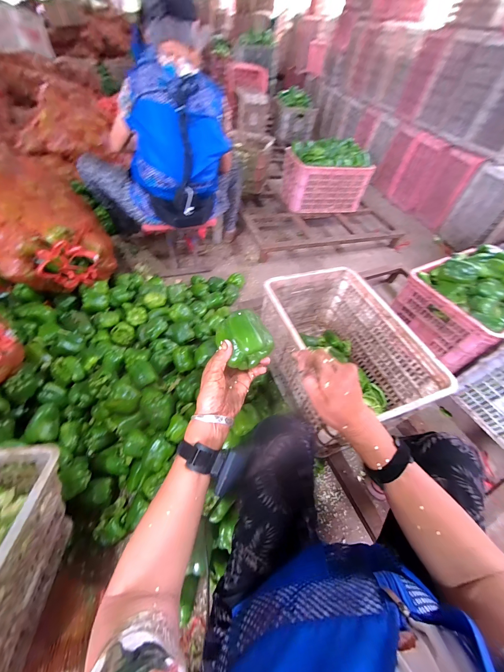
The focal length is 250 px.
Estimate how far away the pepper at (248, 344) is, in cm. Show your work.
Edge pixels: (227, 316), (258, 364)
Physical span ≈ 9.3 cm
Apparent span = √((258 − 227)² + (364 − 316)²) = 57 px
Distance = focal length × physical span ÷ apparent span = 250 × 9.3 ÷ 57 = 40.8 cm
